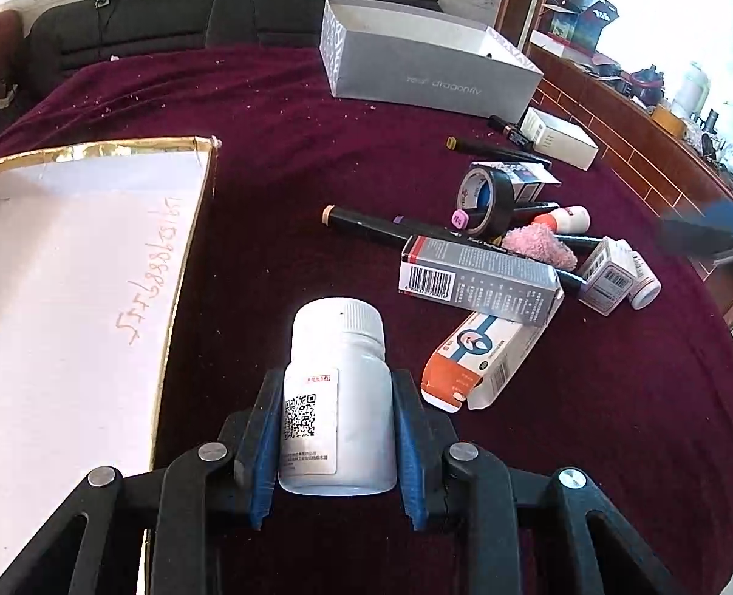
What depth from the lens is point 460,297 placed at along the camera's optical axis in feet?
0.685

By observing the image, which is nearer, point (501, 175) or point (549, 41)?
point (501, 175)

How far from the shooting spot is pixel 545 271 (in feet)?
0.634

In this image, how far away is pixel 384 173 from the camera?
0.315 meters

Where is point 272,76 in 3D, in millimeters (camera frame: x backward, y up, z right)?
(-427, 299, -121)

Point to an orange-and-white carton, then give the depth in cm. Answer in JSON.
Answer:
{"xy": [478, 362], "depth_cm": 18.1}

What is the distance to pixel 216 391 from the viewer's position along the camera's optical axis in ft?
0.536

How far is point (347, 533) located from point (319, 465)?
0.076 m

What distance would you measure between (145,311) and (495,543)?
195 millimetres

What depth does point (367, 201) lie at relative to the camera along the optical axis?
0.284 metres

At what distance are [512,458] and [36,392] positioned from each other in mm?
251

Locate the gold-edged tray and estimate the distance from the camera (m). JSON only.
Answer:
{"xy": [69, 322], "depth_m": 0.160}

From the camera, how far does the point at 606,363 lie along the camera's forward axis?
22.8cm

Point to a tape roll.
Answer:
(486, 198)

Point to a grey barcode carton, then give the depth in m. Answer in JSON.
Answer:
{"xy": [478, 280], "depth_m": 0.199}

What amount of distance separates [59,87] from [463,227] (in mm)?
613

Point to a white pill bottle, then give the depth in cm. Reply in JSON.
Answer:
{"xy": [337, 398], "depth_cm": 9.6}

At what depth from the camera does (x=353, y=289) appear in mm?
223

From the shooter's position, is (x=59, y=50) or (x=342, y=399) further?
(x=59, y=50)

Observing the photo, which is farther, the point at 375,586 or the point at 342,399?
the point at 375,586

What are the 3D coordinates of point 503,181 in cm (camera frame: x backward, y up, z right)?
(-24.8, 8.3, 10.1)

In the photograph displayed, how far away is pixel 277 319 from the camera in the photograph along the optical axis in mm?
198
